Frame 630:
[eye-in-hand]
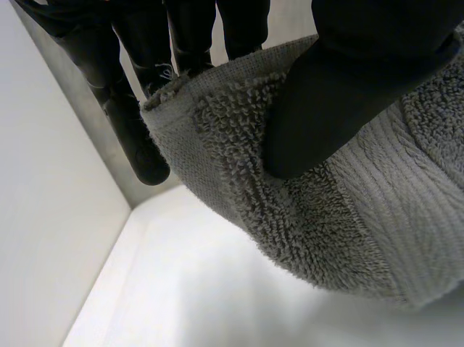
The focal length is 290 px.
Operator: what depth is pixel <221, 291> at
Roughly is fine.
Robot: Looks like 12 inches.
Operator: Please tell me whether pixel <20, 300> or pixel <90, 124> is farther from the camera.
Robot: Pixel <90, 124> is the more distant one.
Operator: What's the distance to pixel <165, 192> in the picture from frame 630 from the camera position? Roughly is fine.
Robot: That's 28 inches.
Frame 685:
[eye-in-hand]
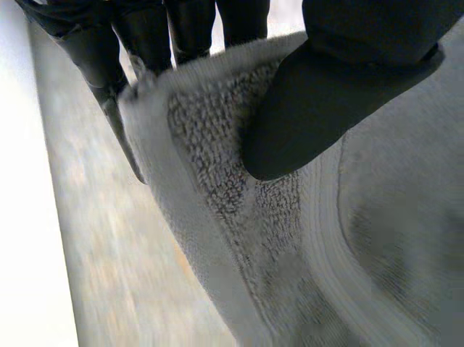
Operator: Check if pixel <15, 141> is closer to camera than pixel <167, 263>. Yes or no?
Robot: No
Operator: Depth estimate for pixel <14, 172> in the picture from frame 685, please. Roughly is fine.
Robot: 25 inches from the camera.
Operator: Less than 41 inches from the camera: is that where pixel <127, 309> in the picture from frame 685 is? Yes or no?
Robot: Yes
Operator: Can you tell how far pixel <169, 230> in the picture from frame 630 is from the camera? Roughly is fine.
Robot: It's about 20 inches away.
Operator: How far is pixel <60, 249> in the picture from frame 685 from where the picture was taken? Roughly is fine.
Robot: Looks like 25 inches.
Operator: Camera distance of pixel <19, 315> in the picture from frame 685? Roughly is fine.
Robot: The camera is 19 inches from pixel <19, 315> in the picture from frame 685.
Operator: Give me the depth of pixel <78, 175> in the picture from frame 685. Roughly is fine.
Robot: The camera is 27 inches from pixel <78, 175> in the picture from frame 685.
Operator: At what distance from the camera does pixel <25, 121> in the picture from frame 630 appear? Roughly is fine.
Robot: Estimated at 18 inches.
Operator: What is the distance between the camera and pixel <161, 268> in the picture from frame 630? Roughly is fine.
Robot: 15 inches or so.
